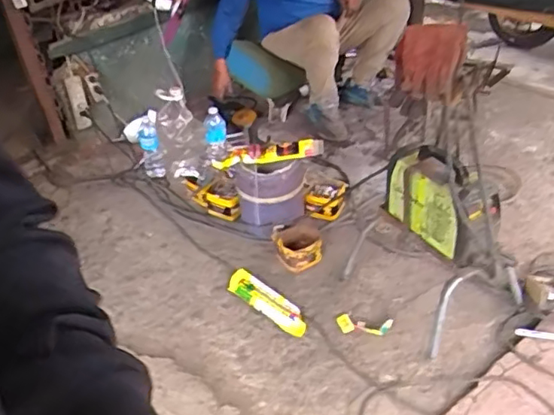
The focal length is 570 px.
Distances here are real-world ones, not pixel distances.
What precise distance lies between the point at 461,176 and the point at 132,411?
4.381 feet

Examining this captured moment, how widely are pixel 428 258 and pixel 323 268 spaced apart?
0.35 m

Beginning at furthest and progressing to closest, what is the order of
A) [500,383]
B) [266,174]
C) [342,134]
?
[342,134] > [266,174] > [500,383]

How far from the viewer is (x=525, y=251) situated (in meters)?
1.97

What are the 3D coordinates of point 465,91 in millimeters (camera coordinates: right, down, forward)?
(488, -301, 1488)

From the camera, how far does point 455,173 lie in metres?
1.47

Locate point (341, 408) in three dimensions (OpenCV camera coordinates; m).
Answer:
(0.161, 0.503, 1.438)

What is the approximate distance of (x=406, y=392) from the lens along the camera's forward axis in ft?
4.87

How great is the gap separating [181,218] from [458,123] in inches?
57.76

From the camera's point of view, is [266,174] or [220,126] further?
[220,126]

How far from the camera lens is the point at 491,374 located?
1.49m

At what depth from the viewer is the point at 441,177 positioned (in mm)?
1502

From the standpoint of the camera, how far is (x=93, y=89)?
86.16 inches

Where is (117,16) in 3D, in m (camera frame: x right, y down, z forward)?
(-0.602, -0.724, 2.173)

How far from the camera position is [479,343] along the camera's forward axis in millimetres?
1610

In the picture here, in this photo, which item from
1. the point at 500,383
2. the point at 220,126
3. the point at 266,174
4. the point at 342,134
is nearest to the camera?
the point at 500,383

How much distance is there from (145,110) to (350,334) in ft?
4.03

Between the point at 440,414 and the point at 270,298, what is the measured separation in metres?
0.57

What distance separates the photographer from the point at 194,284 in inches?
71.00

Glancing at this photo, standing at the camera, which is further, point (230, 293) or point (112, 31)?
point (112, 31)

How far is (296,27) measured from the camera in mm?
2215

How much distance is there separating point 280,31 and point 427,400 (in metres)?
1.48

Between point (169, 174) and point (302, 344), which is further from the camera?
point (169, 174)
